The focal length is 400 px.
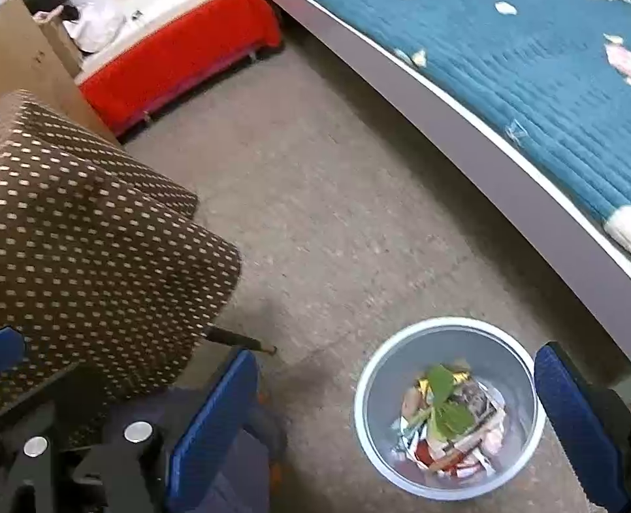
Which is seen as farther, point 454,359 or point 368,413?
point 454,359

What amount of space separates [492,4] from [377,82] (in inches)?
11.16

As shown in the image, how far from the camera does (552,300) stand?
0.719 metres

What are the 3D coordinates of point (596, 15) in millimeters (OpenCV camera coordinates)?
(505, -462, 519)

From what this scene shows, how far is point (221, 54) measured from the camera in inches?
55.21

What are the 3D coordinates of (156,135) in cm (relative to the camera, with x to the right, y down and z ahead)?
(-65.0, -46.2, 147.0)

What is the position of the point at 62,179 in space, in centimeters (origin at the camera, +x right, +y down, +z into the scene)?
(-18.9, -5.2, 25.0)

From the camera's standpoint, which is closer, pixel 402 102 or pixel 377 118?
pixel 402 102

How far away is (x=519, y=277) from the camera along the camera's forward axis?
2.519ft

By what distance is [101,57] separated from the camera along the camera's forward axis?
1228mm

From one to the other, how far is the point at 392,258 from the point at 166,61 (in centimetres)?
113.2

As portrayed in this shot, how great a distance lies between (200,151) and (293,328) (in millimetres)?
752

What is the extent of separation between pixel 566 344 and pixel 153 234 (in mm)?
739

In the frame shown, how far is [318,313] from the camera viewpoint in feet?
2.894

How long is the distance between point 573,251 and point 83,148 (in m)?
0.559

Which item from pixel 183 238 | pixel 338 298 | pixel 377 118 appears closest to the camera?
pixel 183 238

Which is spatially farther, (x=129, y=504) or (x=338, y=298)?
(x=338, y=298)

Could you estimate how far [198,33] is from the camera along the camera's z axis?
129.0cm

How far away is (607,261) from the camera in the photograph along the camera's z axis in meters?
0.360

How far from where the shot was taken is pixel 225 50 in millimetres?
1395

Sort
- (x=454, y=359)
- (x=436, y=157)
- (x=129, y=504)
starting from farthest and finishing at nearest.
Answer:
(x=436, y=157)
(x=454, y=359)
(x=129, y=504)

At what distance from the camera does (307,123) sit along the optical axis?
1214mm

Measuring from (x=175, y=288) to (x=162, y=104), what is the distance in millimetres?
1343
